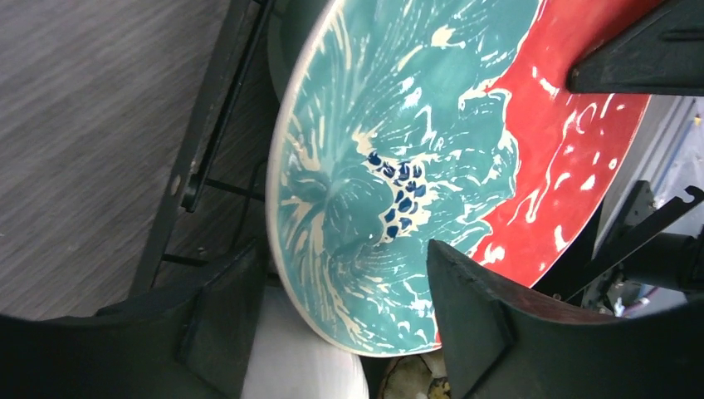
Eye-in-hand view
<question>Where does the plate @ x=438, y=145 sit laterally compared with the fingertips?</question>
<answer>For the plate @ x=438, y=145: 0.040 m to the right.</answer>
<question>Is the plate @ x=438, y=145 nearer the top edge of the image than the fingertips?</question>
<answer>Yes.</answer>
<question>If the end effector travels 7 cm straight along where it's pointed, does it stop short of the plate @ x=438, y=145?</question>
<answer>no</answer>
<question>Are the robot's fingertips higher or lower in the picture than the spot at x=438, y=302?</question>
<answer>In the picture, the robot's fingertips appear higher than the spot at x=438, y=302.</answer>
